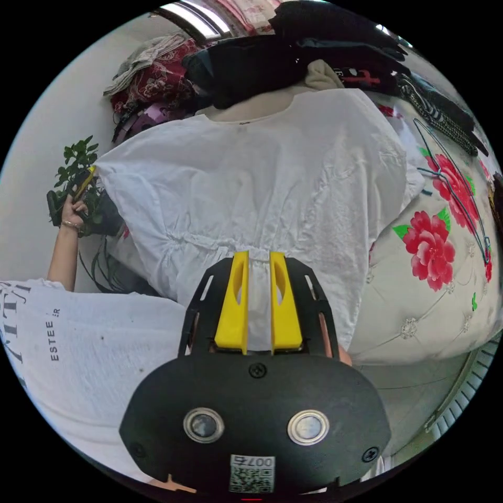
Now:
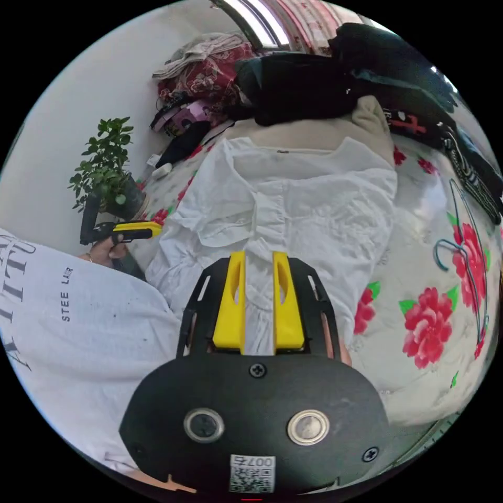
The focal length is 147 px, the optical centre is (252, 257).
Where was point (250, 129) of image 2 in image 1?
[211, 114]
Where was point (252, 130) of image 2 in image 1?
[212, 115]
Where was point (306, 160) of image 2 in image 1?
[269, 125]
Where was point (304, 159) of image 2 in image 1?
[267, 125]
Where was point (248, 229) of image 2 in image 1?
[230, 199]
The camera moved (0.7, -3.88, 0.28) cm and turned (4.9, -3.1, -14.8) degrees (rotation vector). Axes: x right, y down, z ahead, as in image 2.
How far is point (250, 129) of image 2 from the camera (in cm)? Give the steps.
In image 1: (211, 114)
Lens distortion: too large to triangulate
Estimated depth ≈ 35.7 cm
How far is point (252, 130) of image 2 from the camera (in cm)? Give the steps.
In image 1: (212, 115)
Lens distortion: too large to triangulate
Estimated depth ≈ 35.0 cm
